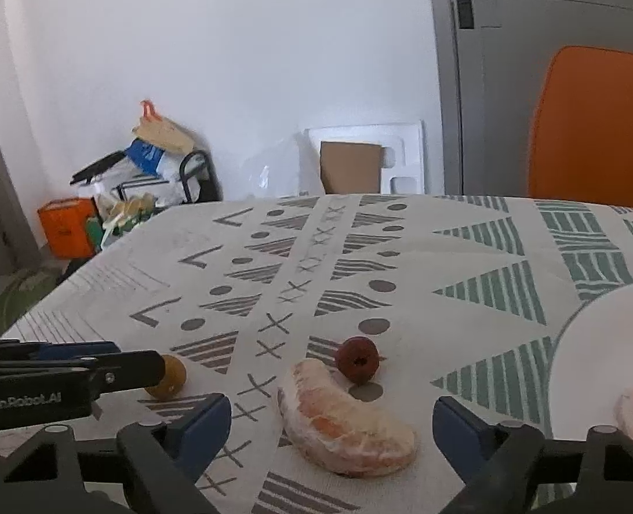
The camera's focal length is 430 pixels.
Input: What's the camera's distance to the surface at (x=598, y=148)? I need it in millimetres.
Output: about 518 millimetres
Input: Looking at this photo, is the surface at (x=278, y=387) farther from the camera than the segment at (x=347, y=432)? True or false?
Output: true
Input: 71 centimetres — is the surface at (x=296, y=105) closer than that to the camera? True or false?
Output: false
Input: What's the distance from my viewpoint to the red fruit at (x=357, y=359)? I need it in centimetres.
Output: about 22.6 centimetres
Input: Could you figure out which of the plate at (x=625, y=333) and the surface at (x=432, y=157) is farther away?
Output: the surface at (x=432, y=157)
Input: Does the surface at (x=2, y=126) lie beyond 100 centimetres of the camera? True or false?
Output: true
